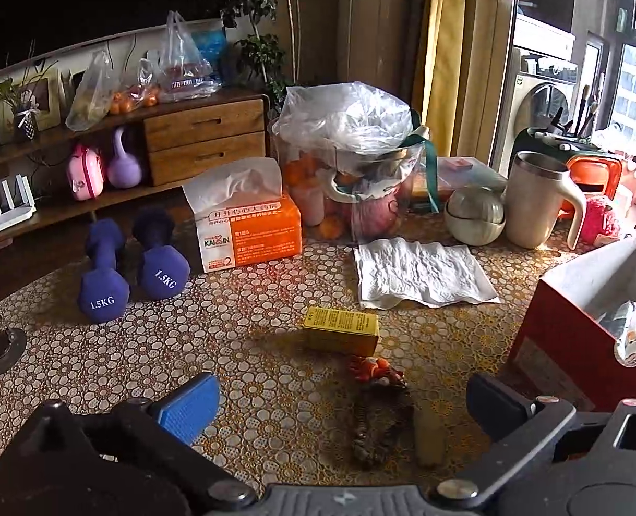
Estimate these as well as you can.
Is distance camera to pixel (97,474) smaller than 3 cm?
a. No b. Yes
a
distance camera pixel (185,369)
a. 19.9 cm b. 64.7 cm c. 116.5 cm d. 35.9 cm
d
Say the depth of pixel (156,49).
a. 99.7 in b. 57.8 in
b
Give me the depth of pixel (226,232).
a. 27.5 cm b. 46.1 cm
b
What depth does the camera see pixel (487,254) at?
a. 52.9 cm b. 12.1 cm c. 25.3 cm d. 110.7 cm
a
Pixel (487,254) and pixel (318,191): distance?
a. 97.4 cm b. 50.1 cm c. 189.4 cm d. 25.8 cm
d
